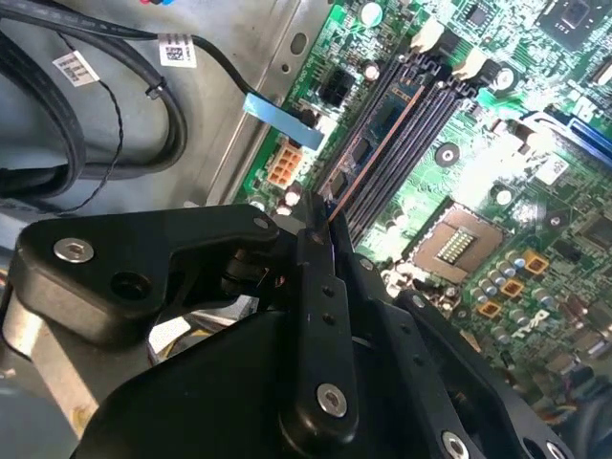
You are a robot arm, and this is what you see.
What's the camera's distance to the ram seen at (378, 148), in cm?
=> 17.0 centimetres
Report the depth value at point (433, 370). (in cm)
=> 8.0 centimetres
Between the ram seen at (378, 148) and point (394, 23), how far is it, in cm?
=> 5.1 centimetres
What's the depth to point (28, 308), in cm?
=> 6.6 centimetres
In this picture, how far from the camera is point (187, 186), in cm?
=> 20.3 centimetres
Which of the two, point (125, 190) or point (394, 23), is further from the camera?
=> Point (125, 190)
